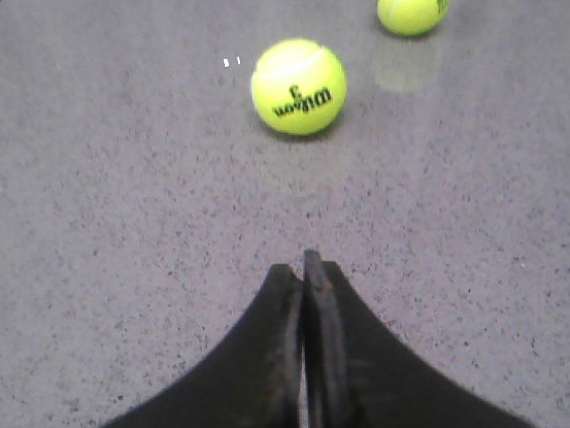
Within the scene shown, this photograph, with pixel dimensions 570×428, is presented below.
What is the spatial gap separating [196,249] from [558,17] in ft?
1.409

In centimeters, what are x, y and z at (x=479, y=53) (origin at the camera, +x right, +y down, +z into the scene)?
(17.5, -14.5, 44.4)

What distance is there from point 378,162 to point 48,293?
0.722ft

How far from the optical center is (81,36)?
0.501m

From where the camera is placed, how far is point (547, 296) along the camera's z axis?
0.271m

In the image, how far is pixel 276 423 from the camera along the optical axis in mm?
63

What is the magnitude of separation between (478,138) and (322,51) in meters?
0.131

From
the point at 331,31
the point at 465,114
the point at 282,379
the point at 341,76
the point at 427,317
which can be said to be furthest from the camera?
the point at 331,31

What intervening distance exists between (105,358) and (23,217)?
12.5 cm

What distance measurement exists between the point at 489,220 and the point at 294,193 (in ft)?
0.403

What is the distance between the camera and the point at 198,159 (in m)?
0.361

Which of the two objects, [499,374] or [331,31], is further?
[331,31]

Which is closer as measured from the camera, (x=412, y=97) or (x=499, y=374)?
(x=499, y=374)

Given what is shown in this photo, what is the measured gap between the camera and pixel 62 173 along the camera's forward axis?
0.358 meters

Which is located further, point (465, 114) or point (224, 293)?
point (465, 114)

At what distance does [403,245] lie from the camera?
298 mm

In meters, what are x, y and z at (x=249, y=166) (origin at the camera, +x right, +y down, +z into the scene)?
(-0.025, -0.033, 0.353)

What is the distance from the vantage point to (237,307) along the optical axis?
276 mm

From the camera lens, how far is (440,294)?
0.902ft

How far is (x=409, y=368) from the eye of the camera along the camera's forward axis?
0.074 meters

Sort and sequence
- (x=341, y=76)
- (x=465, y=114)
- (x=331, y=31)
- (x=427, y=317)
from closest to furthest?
(x=427, y=317) → (x=341, y=76) → (x=465, y=114) → (x=331, y=31)

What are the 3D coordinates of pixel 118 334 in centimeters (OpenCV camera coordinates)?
(-8.6, 6.2, 27.0)

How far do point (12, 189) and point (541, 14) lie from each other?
49.6cm
